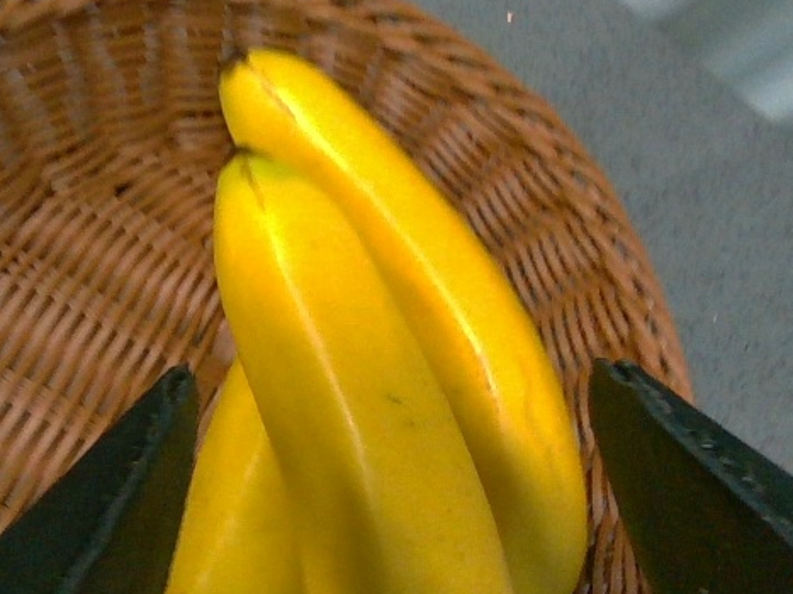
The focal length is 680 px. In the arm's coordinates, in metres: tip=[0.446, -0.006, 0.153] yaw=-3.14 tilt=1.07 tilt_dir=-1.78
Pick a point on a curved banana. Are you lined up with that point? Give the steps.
Curved banana: pixel (235, 576)
Spot straight below the gripper: (234, 459)
Offset right in the image ≈ 0.003 m
Offset up in the image ≈ -0.024 m
Image right, in the arm's axes = (cos(yaw), sin(yaw)) = (cos(-3.14), sin(-3.14)) = (-1.000, -0.002)
Image up, in the arm's axes = (-sin(yaw), cos(yaw)) = (0.002, -1.000)
Move = offset right · image right + offset up · image up = 0.003 · (-1.000, -0.002) + (-0.024) · (0.002, -1.000) = (-0.003, 0.024) m
Goal = tip + move = (0.446, -0.006) + (-0.003, 0.024) = (0.443, 0.018) m
Distance to move = √((-0.003)² + 0.024²) = 0.024 m
Lined up (within 0.02 m)? 0.024 ≥ 0.02, so no
